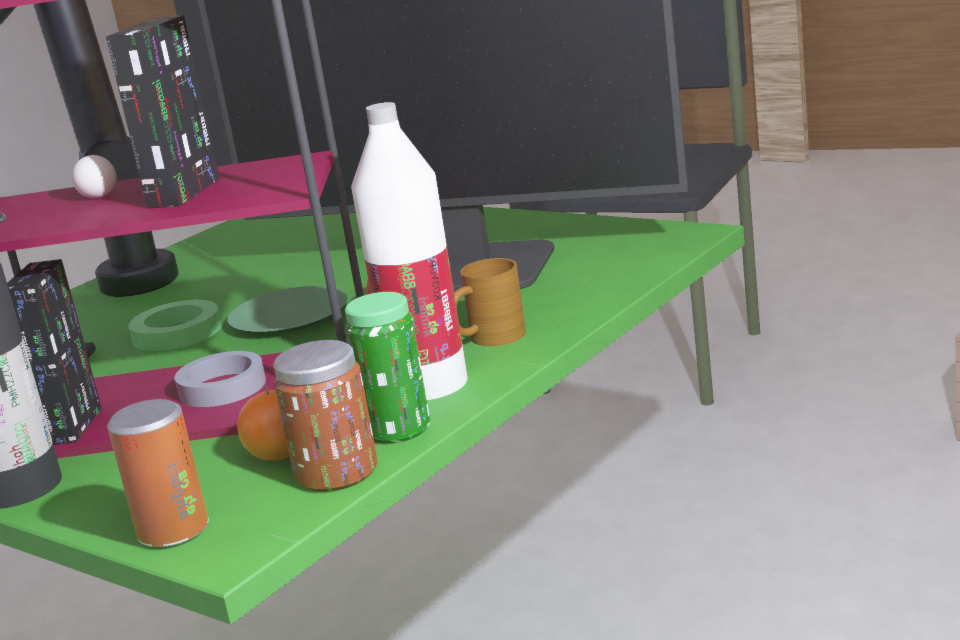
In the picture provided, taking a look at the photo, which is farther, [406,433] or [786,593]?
[786,593]

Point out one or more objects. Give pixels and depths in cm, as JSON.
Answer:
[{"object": "plate", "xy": [284, 310], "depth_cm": 176.1}, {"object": "monitor", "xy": [466, 100], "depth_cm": 172.2}]

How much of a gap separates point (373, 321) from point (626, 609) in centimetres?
107.5

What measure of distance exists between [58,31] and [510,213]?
690 millimetres

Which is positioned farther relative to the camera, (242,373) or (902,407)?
(902,407)

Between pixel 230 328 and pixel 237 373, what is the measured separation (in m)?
0.188

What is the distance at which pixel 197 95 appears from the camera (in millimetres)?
1424

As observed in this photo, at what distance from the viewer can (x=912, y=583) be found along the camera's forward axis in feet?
7.091

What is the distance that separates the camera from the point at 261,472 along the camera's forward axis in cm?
133.6

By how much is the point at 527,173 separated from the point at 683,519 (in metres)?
0.947

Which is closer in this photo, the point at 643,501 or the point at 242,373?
the point at 242,373

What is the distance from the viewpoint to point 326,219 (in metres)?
2.149

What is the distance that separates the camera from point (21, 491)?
1341 mm

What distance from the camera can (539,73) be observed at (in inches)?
66.32

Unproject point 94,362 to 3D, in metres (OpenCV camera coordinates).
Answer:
(-0.484, 0.053, 1.693)

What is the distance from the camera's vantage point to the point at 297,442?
1261 millimetres

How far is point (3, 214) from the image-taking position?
4.567ft

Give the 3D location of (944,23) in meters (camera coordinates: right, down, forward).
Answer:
(1.453, -0.928, 4.220)
